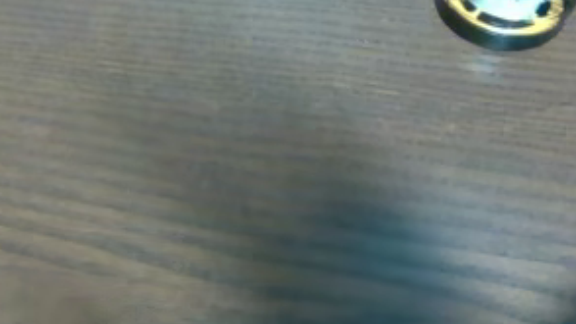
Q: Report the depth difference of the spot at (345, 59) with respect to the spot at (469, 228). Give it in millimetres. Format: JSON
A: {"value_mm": 31}
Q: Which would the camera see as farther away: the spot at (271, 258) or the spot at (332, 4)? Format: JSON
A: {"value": "spot at (332, 4)"}
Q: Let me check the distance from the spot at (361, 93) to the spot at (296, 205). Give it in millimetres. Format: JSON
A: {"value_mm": 49}
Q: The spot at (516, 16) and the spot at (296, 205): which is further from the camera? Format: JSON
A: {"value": "spot at (516, 16)"}
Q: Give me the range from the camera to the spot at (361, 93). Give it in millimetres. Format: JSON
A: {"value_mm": 227}
